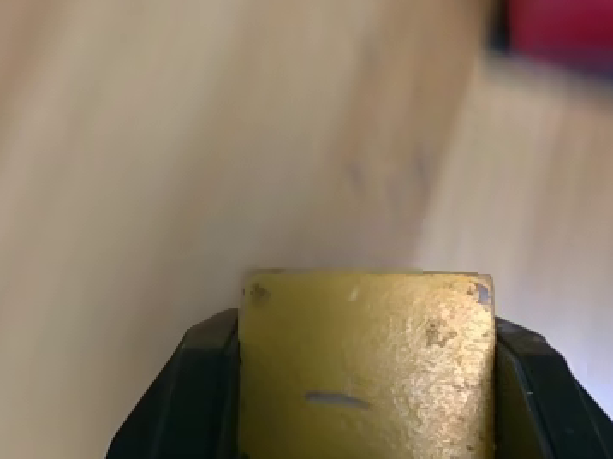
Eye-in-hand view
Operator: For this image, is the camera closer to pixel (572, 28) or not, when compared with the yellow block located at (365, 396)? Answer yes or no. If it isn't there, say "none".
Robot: no
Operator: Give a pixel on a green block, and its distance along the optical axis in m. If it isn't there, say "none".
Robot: none
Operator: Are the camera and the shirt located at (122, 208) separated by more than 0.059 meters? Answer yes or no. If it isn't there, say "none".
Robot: none
